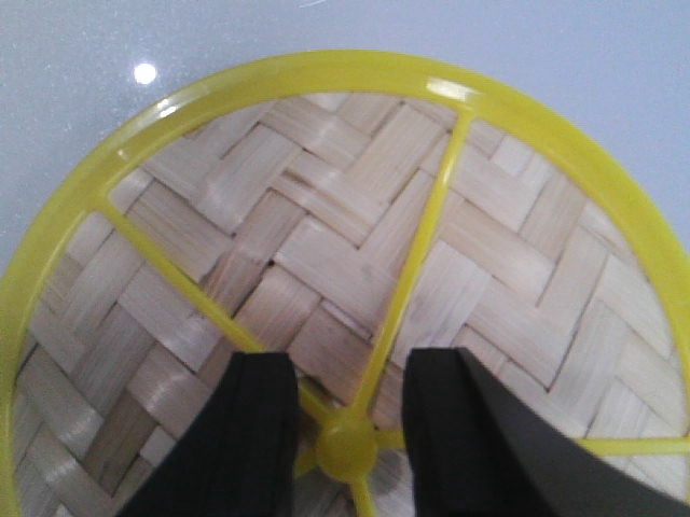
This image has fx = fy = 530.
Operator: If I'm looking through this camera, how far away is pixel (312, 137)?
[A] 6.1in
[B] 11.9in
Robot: A
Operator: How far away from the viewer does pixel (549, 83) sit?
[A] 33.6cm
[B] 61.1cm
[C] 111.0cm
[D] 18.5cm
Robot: D
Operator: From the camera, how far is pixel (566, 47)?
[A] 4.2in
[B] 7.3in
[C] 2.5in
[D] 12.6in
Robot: B
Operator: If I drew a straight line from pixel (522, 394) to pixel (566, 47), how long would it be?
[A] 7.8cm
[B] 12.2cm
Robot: B
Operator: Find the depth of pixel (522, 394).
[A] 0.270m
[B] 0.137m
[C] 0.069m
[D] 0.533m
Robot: B
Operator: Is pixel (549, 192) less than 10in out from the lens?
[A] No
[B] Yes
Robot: B
